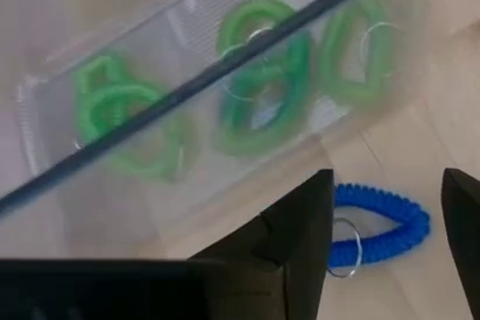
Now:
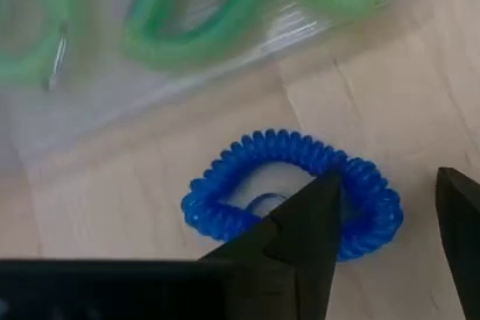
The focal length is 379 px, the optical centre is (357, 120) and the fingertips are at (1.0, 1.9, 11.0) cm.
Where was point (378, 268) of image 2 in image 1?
[413, 269]
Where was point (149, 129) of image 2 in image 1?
[240, 197]
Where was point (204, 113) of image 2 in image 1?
[275, 180]
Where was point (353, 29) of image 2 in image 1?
[367, 110]
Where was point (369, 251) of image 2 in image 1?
[401, 257]
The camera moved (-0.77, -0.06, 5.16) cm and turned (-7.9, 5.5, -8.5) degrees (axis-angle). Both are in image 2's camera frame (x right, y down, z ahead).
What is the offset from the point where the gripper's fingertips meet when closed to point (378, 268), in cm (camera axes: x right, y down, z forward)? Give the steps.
In image 1: (413, 269)
Lens distortion: small
Without the rotation = (413, 269) rotated by (7.9, -5.5, 8.5) degrees = (357, 214)
Shift in y = 214 - 268 = -54 px
Pixels from centre = 214 - 120 = 94 px
Depth = (focal length * move down - pixels from centre * move ahead) / shift = (379 * (-0.06) - 94 * 5.16) / (-54) = (-22.74 - 485.04) / (-54) = -507.78 / (-54) = 9.4 cm
Right of the camera = (x - centre x) * depth / focal length = (378 - 357) * 9.4 / 379 = 0.5 cm
Down from the camera = (y - centre y) * depth / focal length = (268 - 120) * 9.4 / 379 = 3.7 cm
Offset = (right, down, depth) - fingertips = (0.5, 3.7, 9.4) - (1.0, 1.9, 11.0) = (-0.5, 1.8, -1.6) cm
If I closed now, would that point be between the fingertips? maybe
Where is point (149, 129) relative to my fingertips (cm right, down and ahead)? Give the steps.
In image 1: (240, 197)
Lens distortion: small
Without the rotation = (240, 197) rotated by (7.9, -5.5, 8.5) degrees = (194, 125)
Shift in x = 194 - 149 = 45 px
Pixels from centre = 194 - 357 = -163 px
Depth = (focal length * move right - pixels from centre * move ahead) / shift = (379 * (-0.77) - (-163) * 5.16) / 45 = (-291.83 - (-841.08)) / 45 = 549.25 / 45 = 12.2 cm
Right of the camera = (x - centre x) * depth / focal length = (149 - 357) * 12.2 / 379 = -6.7 cm
Down from the camera = (y - centre y) * depth / focal length = (129 - 120) * 12.2 / 379 = 0.3 cm
Offset = (right, down, depth) - fingertips = (-6.7, 0.3, 12.2) - (1.0, 1.9, 11.0) = (-7.7, -1.6, 1.2) cm
If I closed now, would that point be between the fingertips? no
